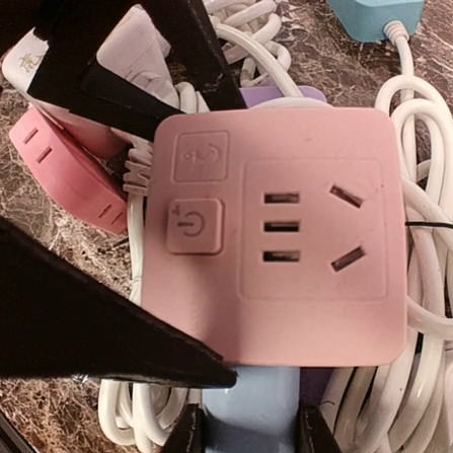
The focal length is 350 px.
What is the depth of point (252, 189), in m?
0.073
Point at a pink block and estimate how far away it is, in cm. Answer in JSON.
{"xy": [298, 283], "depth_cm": 6.9}
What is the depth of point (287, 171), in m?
0.073
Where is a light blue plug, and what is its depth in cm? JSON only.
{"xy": [364, 19], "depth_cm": 16.5}
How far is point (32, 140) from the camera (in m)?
0.112
